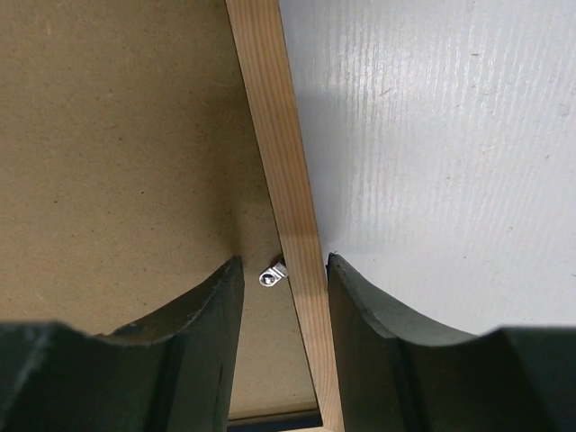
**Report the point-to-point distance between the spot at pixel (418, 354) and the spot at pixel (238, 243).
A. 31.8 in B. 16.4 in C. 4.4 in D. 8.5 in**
C. 4.4 in

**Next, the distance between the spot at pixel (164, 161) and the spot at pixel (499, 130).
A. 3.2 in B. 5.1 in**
B. 5.1 in

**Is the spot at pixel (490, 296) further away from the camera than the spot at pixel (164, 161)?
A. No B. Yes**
B. Yes

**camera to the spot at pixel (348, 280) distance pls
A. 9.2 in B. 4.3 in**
B. 4.3 in

